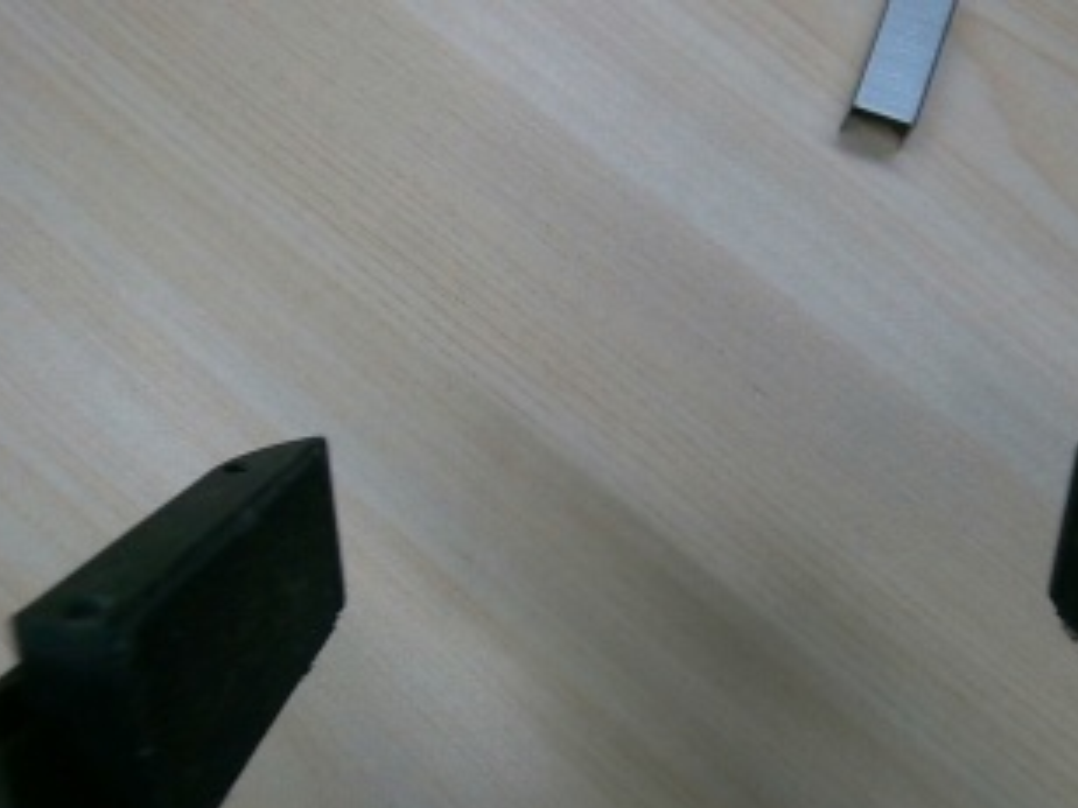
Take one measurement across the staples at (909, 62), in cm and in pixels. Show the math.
Real span ~ 1.3 cm
Opposite edges: (870, 49), (933, 71)
Span in the image = sqrt((933 - 870)**2 + (71 - 49)**2) = 67 px
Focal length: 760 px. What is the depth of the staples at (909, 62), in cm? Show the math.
Distance = focal length * real span / span in the image = 760 * 1.3 / 67 = 14.7 cm
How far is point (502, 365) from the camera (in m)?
0.147
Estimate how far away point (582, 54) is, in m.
0.156
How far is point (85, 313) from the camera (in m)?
0.150
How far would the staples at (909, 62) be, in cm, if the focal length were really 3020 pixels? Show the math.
Distance = focal length * real span / span in the image = 3020 * 1.3 / 67 = 58.6 cm
